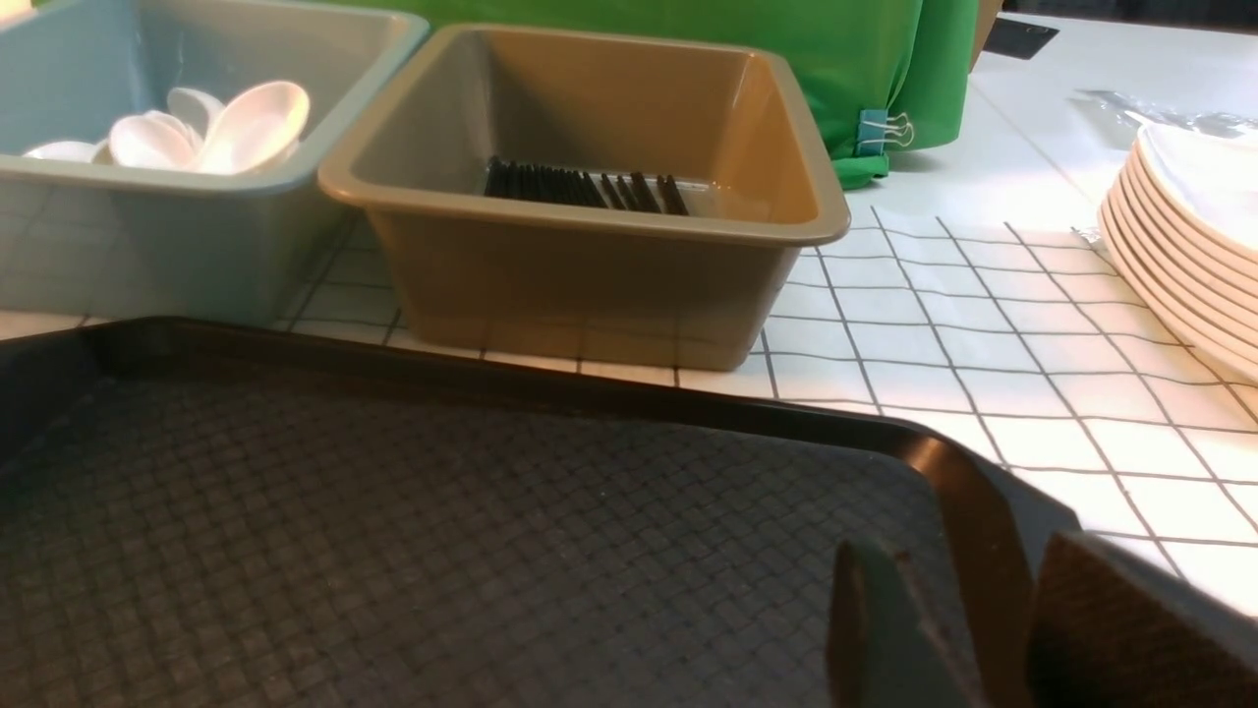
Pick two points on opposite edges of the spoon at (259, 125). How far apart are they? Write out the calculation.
True size ~ 7.2 cm
Edges: (196, 159), (309, 99)
Size in the image = sqrt((309 - 196)**2 + (159 - 99)**2) = 128 px
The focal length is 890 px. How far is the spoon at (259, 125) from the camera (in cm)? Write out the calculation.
Depth = focal length * true size / size in the image = 890 * 7.2 / 128 = 50.1 cm
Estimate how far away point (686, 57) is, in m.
0.60
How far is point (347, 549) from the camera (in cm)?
33.3
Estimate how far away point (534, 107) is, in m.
0.62
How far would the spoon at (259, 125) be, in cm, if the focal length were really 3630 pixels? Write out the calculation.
Depth = focal length * true size / size in the image = 3630 * 7.2 / 128 = 204.2 cm
